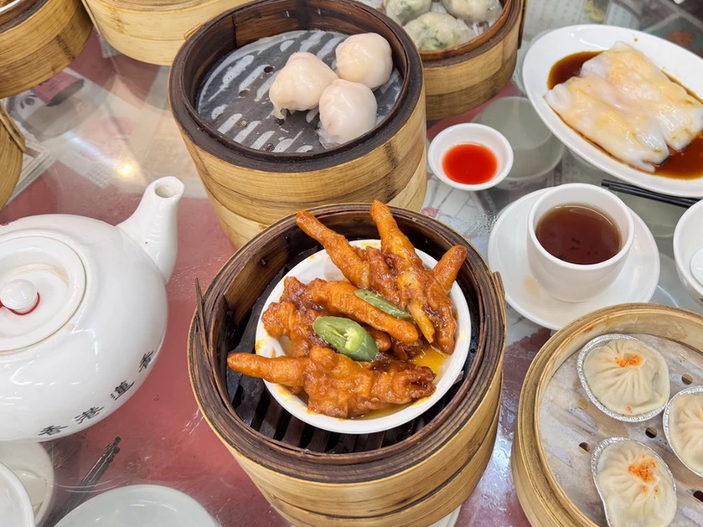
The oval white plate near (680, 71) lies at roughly 26.4 inches from the camera.
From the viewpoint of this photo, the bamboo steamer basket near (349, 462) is 15.9 inches away.
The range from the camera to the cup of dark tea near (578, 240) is 21.7 inches.
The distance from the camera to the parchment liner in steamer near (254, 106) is 22.4 inches.
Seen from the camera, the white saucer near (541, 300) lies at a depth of 22.1 inches.
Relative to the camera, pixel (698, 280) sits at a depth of 21.5 inches.
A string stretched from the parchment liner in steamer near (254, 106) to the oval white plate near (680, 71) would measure 14.2 inches.
